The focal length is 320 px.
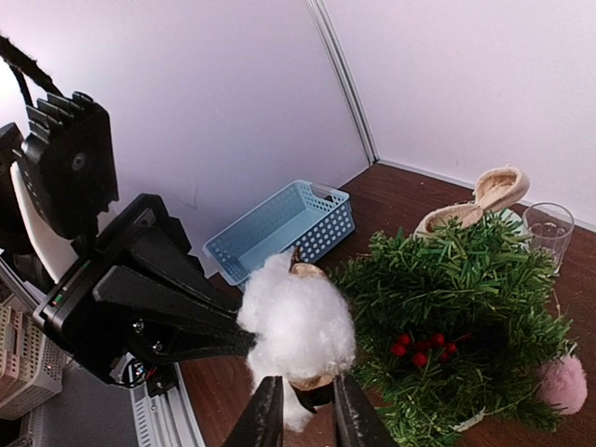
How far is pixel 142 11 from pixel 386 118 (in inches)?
26.09

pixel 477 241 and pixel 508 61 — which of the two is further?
pixel 508 61

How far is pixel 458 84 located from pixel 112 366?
0.68 meters

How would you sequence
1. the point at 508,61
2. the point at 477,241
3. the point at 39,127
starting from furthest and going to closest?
1. the point at 508,61
2. the point at 477,241
3. the point at 39,127

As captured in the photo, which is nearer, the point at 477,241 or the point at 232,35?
the point at 477,241

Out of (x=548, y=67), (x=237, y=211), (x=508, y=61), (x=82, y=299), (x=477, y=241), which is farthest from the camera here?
(x=237, y=211)

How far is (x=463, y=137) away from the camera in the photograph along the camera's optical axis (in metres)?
0.61

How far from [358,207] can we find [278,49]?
44.0 centimetres

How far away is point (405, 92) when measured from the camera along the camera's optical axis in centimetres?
67.6

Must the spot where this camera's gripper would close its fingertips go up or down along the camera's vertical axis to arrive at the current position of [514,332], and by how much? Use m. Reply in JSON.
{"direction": "down", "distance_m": 0.019}

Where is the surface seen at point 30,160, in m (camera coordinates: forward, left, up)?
(0.074, 0.088, 0.020)

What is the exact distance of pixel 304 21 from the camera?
28.08 inches

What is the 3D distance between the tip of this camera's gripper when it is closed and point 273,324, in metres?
0.03

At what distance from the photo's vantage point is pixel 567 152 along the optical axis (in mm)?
401

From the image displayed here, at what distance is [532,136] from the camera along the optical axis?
0.45 meters

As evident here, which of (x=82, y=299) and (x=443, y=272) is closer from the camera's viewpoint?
(x=82, y=299)

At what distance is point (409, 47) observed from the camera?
1.908 feet

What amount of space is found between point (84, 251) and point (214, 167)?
61.6 cm

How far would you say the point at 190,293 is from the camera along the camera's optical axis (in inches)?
5.14

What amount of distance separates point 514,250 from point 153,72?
0.71 metres

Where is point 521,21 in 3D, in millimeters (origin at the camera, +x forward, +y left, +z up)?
(346, -348, 317)

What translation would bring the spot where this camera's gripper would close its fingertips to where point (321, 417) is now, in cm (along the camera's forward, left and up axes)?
(27.6, -2.4, -20.8)

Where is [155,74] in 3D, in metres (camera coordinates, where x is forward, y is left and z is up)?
(0.589, 0.320, 0.323)

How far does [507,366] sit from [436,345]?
6.2 cm

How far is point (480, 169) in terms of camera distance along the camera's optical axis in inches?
24.08

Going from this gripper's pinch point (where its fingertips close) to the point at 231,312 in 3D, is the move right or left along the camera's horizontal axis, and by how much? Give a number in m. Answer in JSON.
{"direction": "left", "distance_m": 0.032}

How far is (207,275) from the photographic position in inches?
29.61
